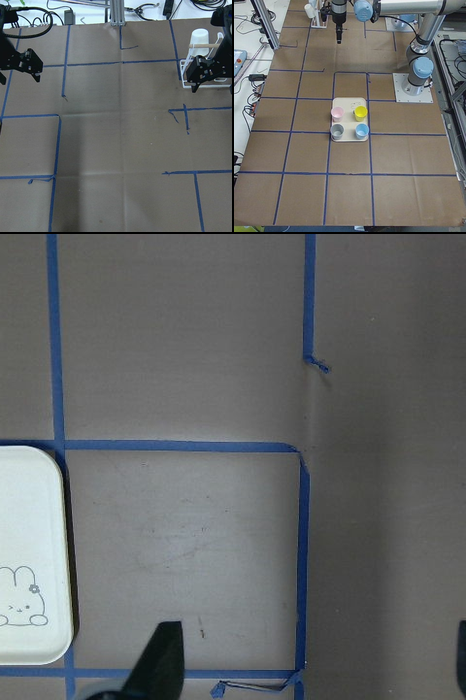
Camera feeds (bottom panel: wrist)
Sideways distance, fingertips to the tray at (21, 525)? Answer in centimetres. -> 28.1 to the left
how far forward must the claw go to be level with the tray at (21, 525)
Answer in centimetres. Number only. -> 28.2
